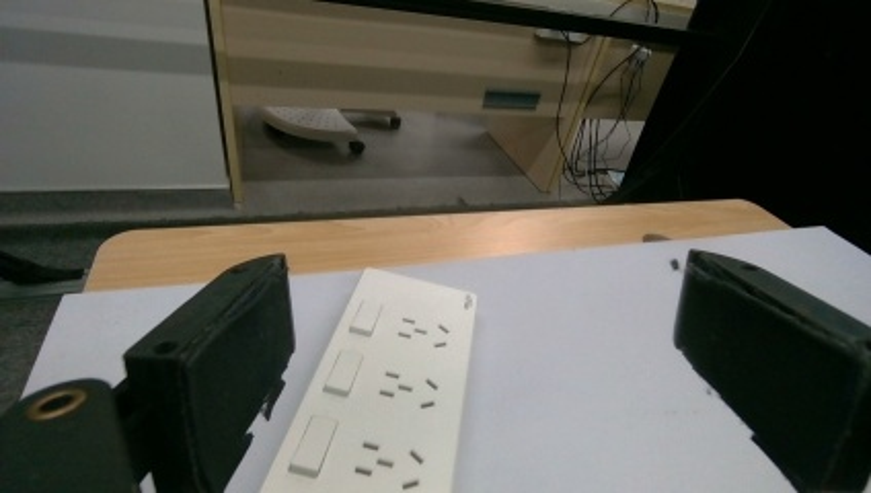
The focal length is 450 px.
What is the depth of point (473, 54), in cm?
138.0
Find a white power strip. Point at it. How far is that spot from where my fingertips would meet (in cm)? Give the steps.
Where the fingertips would meet: pixel (473, 276), depth ≈ 11.4 cm
White power strip: pixel (372, 434), depth ≈ 22.7 cm
Forward = object depth − fingertip depth = 22.7 − 11.4 = 11.3 cm
Right of the fingertips ≈ -4.2 cm
Down from the fingertips ≈ 8.8 cm
Total distance = √(forward² + right² + down²) = √(11.3² + (-4.2)² + 8.8²) = 14.9 cm
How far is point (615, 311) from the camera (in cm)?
37.2
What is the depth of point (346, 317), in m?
0.285
